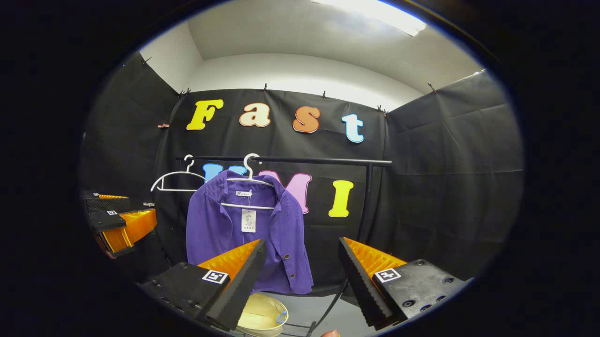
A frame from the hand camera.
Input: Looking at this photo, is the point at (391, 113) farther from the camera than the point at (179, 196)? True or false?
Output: true
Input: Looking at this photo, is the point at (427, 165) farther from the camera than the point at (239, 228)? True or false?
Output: true
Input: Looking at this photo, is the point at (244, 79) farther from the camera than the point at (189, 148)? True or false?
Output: true
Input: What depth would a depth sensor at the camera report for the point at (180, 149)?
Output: about 0.855 meters
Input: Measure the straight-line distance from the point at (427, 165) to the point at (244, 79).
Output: about 1.714 meters
